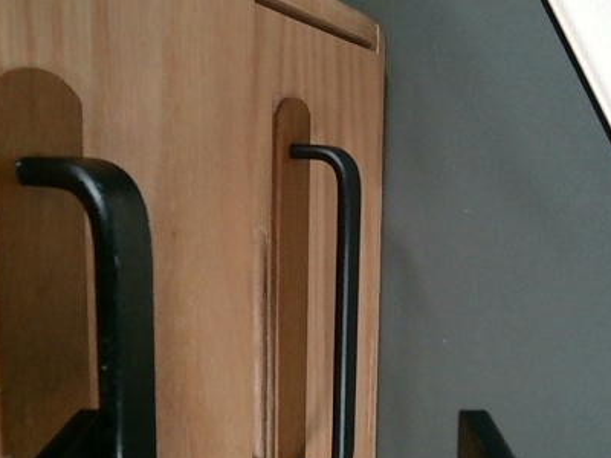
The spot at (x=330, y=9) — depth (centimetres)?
31 cm
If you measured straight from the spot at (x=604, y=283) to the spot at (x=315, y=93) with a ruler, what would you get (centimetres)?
20 cm
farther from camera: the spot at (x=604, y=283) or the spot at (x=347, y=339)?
the spot at (x=604, y=283)
